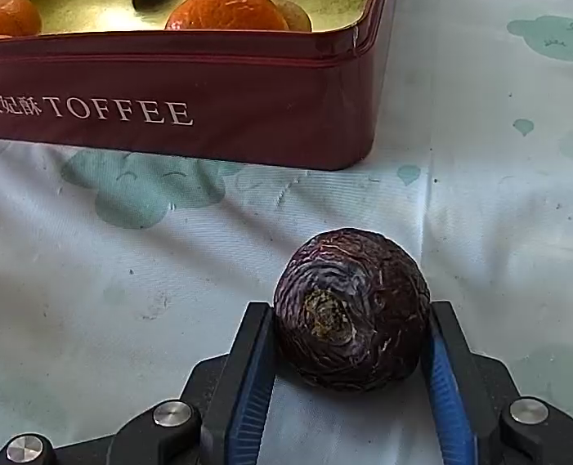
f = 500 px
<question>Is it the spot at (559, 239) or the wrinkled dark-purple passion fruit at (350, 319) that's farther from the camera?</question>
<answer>That would be the spot at (559, 239).</answer>
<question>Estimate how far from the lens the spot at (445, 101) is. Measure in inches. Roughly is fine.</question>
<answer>The spot at (445, 101) sits about 7 inches away.</answer>
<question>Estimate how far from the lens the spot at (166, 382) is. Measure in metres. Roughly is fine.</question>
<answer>Looks like 0.13 metres.</answer>
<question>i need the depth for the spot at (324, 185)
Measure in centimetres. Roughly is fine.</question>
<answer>Estimated at 16 centimetres.</answer>
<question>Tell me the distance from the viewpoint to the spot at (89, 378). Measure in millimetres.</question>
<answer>Somewhere near 130 millimetres.</answer>
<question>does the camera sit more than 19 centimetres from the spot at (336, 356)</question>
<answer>no</answer>
